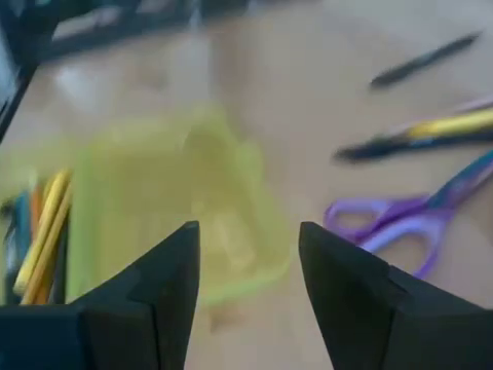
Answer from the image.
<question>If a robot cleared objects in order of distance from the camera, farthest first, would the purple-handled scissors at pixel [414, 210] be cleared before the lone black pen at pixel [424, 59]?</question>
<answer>No.</answer>
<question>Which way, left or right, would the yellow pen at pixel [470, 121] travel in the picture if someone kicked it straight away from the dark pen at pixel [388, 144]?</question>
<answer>Right.</answer>
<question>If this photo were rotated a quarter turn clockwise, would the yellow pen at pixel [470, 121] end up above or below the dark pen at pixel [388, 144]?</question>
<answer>Below.</answer>
